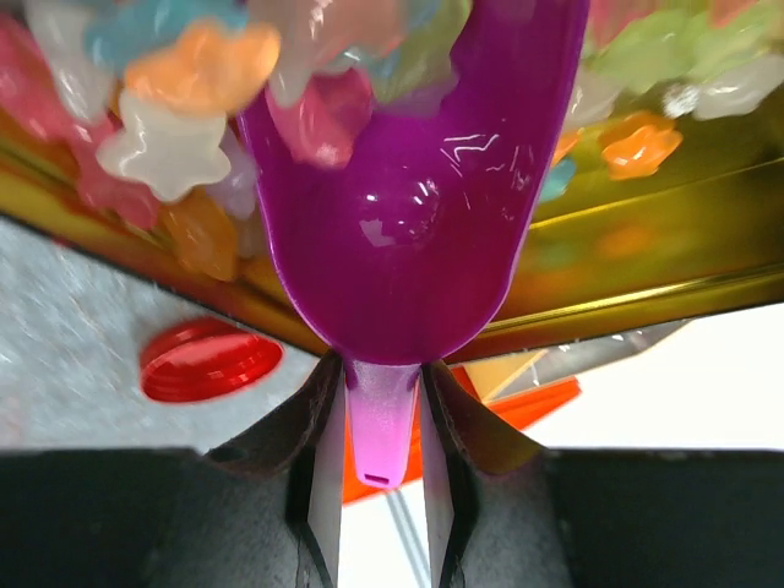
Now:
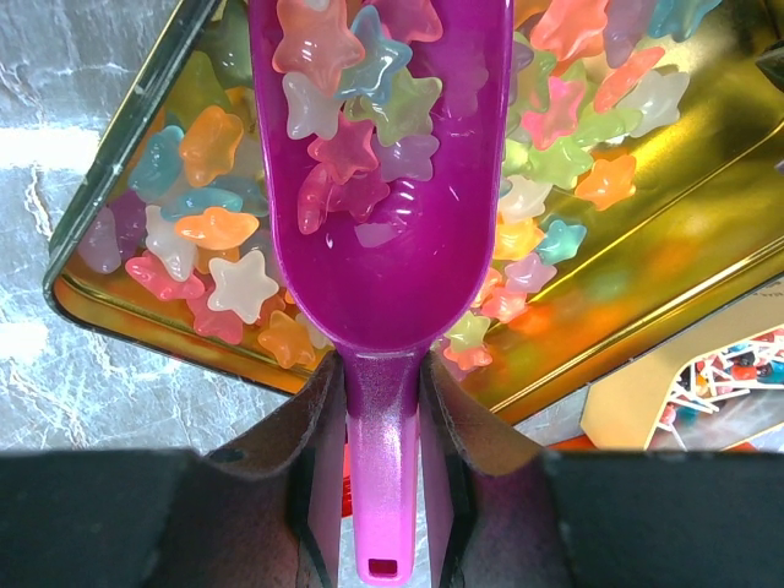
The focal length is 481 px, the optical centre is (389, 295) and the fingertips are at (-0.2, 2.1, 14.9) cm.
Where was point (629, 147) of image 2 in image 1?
[682, 123]
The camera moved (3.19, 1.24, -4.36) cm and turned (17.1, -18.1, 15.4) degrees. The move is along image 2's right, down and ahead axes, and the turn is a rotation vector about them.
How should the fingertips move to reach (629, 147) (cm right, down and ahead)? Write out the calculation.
In image 1: (682, 123)
Lens distortion: small
Corrected for the turn = (682, 123) rotated by (-17.1, 18.1, -15.4) degrees = (848, 145)
Disparity in x = 848 - 629 = 219 px
Pixels from centre = 848 - 389 = 459 px
Depth = (focal length · move right - pixels from centre · move ahead) / disparity = (481 · 3.19 - 459 · (-4.36)) / 219 = (1534.39 - (-2001.24)) / 219 = 3535.63 / 219 = 16.1 cm
Right of the camera = (x - centre x) · depth / focal length = (629 - 389) · 16.1 / 481 = 8.0 cm
Down from the camera = (y - centre y) · depth / focal length = (147 - 295) · 16.1 / 481 = -5.0 cm
Offset = (right, down, depth) - fingertips = (8.0, -5.0, 16.1) - (-0.2, 2.1, 14.9) = (8.2, -7.1, 1.2) cm
Between the fingers? no
